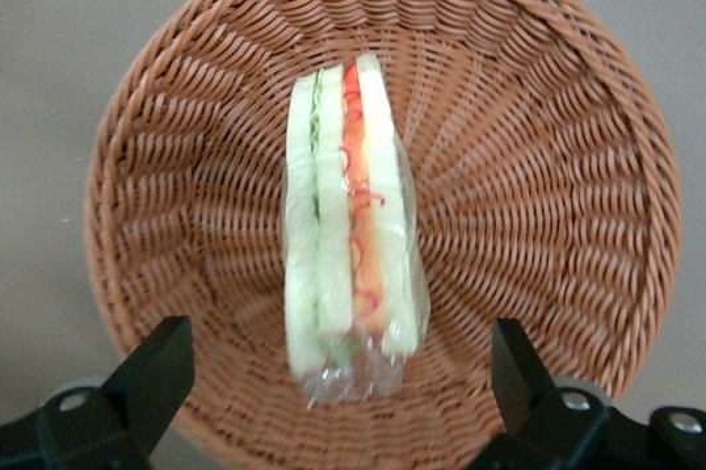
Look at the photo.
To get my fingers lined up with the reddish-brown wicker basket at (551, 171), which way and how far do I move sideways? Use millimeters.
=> 107 millimetres to the right
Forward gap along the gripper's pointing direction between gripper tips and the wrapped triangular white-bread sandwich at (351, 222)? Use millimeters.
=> roughly 41 millimetres
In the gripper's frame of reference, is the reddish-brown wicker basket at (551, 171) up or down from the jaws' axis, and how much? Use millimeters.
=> 27 millimetres up
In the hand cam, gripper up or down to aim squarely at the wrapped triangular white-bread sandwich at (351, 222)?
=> up
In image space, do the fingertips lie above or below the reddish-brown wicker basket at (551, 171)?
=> below
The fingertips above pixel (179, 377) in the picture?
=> yes
